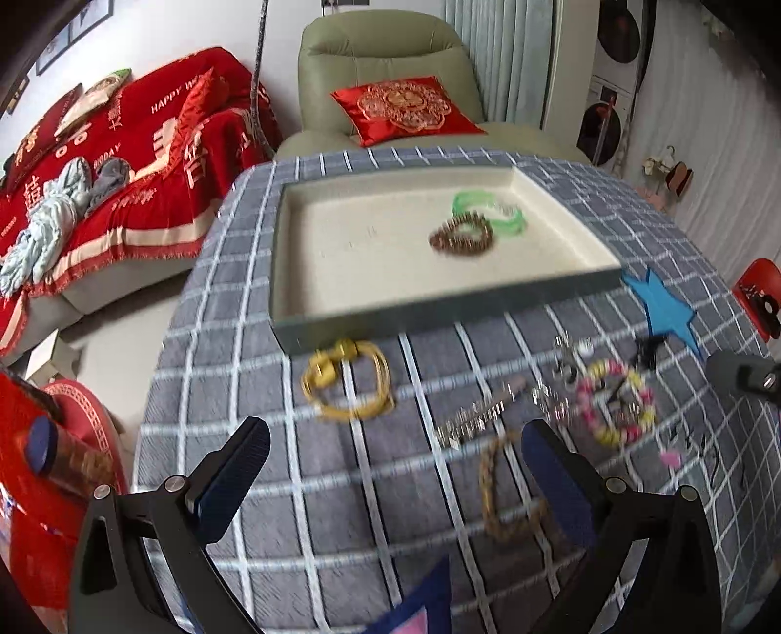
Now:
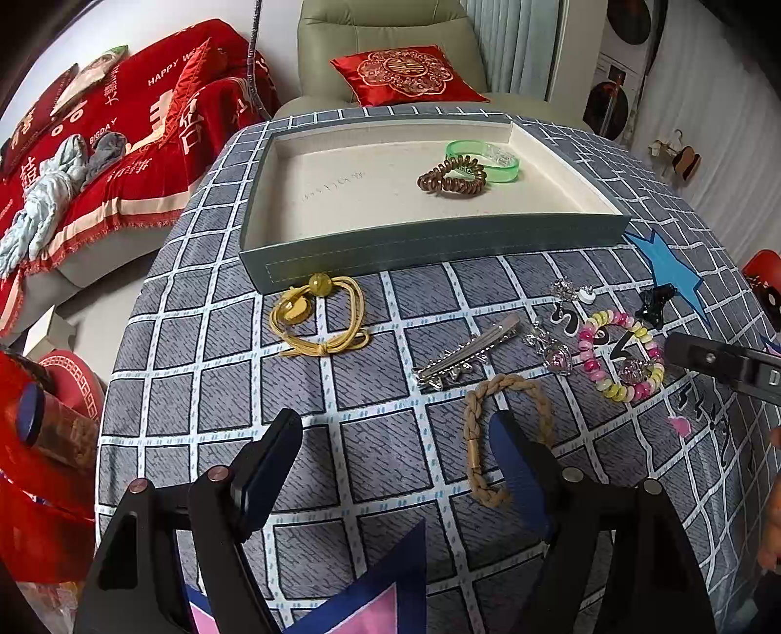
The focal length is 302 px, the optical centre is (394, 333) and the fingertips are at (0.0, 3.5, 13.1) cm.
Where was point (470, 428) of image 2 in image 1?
[484, 477]
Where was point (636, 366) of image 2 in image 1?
[629, 410]
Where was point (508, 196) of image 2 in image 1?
[514, 250]
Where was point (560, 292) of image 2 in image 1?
[561, 348]
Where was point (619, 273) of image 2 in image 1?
[615, 320]
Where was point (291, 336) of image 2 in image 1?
[323, 403]
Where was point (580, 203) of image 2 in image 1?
[580, 251]
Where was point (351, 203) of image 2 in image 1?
[365, 263]
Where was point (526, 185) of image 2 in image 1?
[530, 235]
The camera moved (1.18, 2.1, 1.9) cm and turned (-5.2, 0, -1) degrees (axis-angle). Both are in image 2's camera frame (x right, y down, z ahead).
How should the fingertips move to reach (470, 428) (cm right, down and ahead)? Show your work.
Match in image 1: (484, 477)
Lens distortion: too large to triangulate
Estimated depth ≈ 12.2 cm
Right of the camera ≈ 3.2 cm
Down from the camera ≈ 4.1 cm
From the fingertips = (right, down, depth) - fingertips = (3.2, 4.1, 12.2) - (0.0, 3.5, 13.1) = (3.2, 0.6, -0.9) cm
Between the fingers? maybe
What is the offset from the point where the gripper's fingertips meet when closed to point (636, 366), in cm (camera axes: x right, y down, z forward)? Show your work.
Match in image 1: (629, 410)
Lens distortion: too large to triangulate
Estimated depth ≈ 14.2 cm
Right of the camera ≈ 15.0 cm
Down from the camera ≈ 2.1 cm
From the fingertips = (right, down, depth) - fingertips = (15.0, 2.1, 14.2) - (0.0, 3.5, 13.1) = (15.0, -1.4, 1.1) cm
Between the fingers? no
